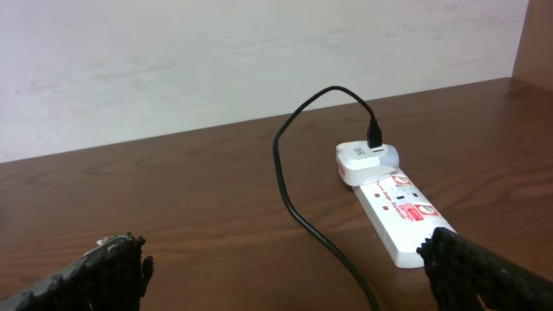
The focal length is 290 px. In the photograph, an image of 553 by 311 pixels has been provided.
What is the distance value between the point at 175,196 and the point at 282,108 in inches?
12.17

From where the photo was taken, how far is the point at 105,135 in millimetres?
620

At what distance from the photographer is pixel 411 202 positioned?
31.3 centimetres

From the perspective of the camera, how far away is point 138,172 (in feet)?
1.648

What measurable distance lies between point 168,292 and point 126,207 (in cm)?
18.3

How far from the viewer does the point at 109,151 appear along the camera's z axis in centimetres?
59.7

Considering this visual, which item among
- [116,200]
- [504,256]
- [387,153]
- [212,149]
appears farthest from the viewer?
[212,149]

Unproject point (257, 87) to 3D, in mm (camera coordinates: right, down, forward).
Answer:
(-39, -143, 600)

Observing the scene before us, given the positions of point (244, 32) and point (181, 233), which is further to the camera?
point (244, 32)

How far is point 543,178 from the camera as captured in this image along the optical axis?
35.8 centimetres

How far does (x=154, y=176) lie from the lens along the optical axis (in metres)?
0.486

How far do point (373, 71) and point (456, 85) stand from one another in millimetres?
203

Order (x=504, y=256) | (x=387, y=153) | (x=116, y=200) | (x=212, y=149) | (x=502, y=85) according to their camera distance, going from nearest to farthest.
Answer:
1. (x=504, y=256)
2. (x=387, y=153)
3. (x=116, y=200)
4. (x=212, y=149)
5. (x=502, y=85)

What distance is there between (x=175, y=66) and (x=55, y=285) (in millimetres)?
557

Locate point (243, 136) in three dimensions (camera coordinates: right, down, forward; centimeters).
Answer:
(-6.4, -3.7, 56.6)

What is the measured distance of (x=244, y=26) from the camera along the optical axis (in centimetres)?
53.8

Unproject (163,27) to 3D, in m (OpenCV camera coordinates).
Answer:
(-0.208, -0.235, 0.525)

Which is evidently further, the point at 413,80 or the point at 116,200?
the point at 413,80

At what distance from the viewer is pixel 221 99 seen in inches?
23.84

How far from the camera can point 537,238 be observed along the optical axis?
0.286m

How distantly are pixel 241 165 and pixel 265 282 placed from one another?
0.224 metres

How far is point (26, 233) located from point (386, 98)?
68.1 cm

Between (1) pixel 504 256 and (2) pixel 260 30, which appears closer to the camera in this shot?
(1) pixel 504 256
